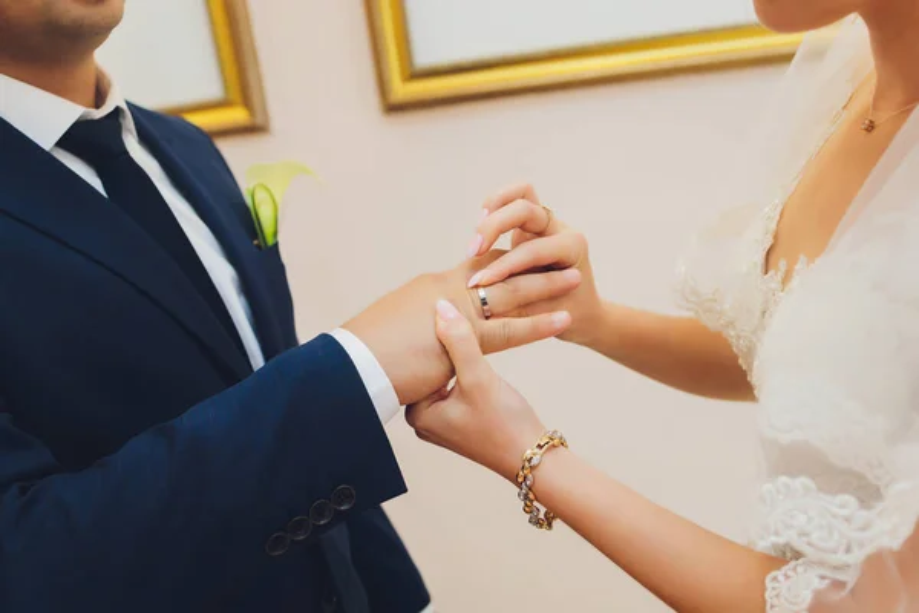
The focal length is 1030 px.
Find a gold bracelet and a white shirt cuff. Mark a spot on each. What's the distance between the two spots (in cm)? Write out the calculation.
Gold bracelet: pixel (529, 478), depth ≈ 72.4 cm
White shirt cuff: pixel (369, 374), depth ≈ 70.9 cm
Difference in the image plane ≈ 13.3 cm
Depth difference = 72.4 - 70.9 = 1.5 cm
Distance = √(difference in the image plane² + depth difference²) = √(13.3² + 1.5²) = 13.4 cm
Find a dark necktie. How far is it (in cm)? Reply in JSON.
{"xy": [141, 203], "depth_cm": 74.6}
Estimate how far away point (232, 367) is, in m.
0.761
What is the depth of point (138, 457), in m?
0.661
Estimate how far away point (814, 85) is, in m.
0.863
